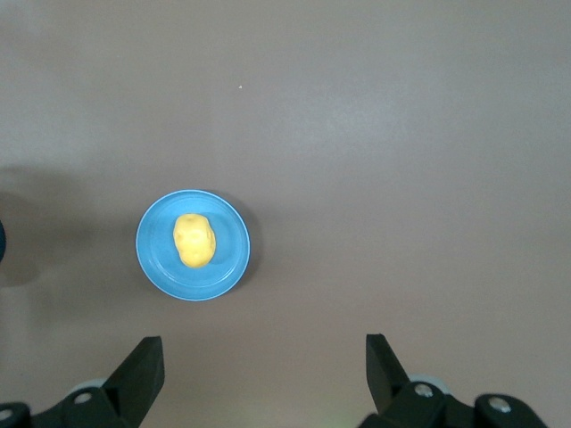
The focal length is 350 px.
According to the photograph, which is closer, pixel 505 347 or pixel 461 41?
pixel 461 41

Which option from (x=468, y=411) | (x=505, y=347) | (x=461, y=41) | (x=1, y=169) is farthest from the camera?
(x=505, y=347)

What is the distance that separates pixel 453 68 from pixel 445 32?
0.058 metres

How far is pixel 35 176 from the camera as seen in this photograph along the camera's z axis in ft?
1.978

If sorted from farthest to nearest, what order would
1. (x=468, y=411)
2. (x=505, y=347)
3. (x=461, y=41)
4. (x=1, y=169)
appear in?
1. (x=505, y=347)
2. (x=1, y=169)
3. (x=461, y=41)
4. (x=468, y=411)

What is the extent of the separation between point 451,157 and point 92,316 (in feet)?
2.329

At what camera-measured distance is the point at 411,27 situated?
55.9 centimetres

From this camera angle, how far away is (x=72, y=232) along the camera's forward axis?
0.618m

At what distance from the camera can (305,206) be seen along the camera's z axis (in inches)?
23.89

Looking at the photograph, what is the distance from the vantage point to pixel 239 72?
572mm

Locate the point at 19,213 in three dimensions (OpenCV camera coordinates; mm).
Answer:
(-482, -3, 613)

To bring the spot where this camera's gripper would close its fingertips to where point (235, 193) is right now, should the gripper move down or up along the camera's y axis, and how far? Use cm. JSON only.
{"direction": "up", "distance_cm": 9.9}

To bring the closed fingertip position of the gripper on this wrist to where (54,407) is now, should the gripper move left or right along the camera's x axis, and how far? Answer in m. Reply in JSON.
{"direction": "left", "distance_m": 0.058}

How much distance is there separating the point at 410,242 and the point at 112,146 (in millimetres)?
549

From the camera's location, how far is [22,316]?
642 millimetres

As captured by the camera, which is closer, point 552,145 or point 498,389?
point 552,145

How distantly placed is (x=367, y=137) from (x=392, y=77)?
10.6 centimetres

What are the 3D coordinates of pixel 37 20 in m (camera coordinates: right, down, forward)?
(-0.410, -0.319, 0.563)

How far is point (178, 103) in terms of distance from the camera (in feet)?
1.907

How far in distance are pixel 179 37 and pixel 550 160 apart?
0.663 metres

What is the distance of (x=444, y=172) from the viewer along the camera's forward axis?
59.5 centimetres

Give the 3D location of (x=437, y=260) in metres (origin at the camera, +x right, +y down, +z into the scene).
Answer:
(0.270, 0.082, 0.620)

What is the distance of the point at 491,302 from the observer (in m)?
0.631

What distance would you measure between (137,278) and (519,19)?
786 millimetres

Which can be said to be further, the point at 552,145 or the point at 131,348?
the point at 131,348

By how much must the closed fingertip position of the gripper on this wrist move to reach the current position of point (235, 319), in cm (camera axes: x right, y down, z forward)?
(-8.5, 13.4, 47.5)

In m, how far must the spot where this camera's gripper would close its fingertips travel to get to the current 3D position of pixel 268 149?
0.462
